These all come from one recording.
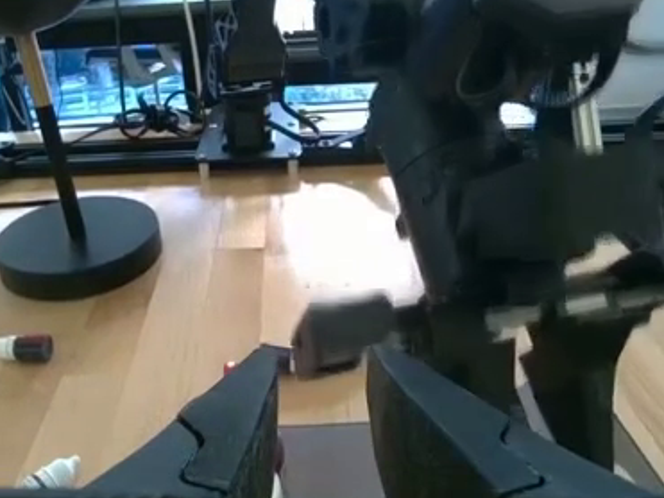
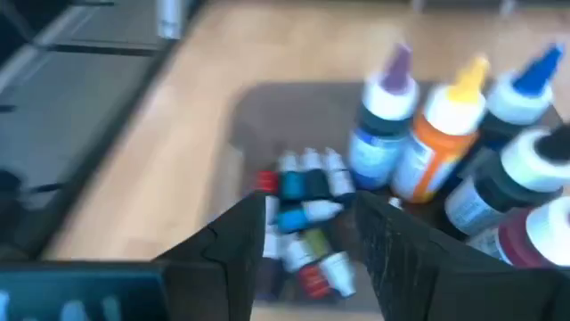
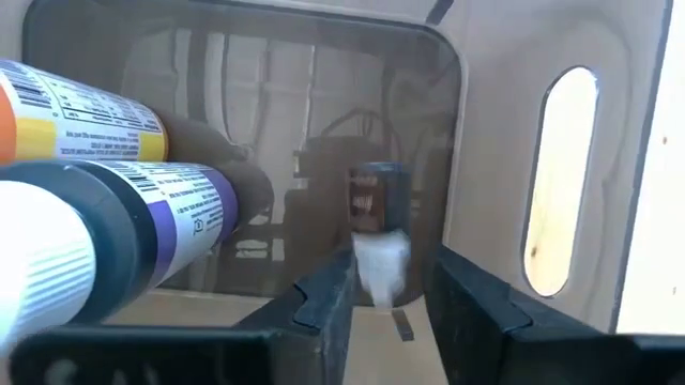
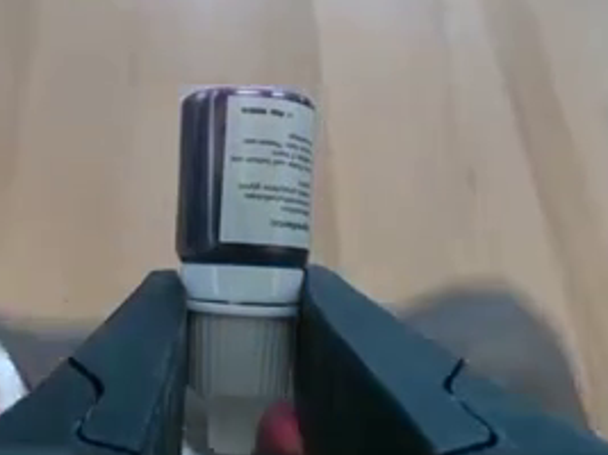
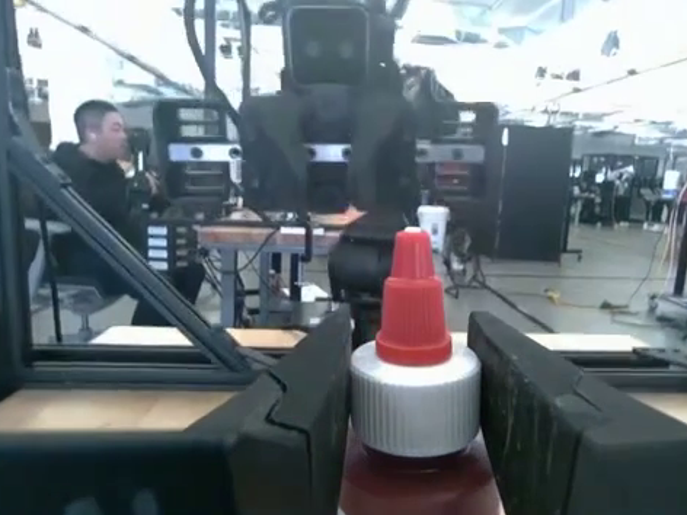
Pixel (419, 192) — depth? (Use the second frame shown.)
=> 18.9 centimeters
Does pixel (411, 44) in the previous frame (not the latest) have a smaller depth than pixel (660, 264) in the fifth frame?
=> yes
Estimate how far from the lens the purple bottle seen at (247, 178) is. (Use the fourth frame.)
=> 9.7 centimeters
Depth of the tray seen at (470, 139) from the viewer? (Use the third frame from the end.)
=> 15.5 centimeters
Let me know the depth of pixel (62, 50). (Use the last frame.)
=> 345.6 centimeters
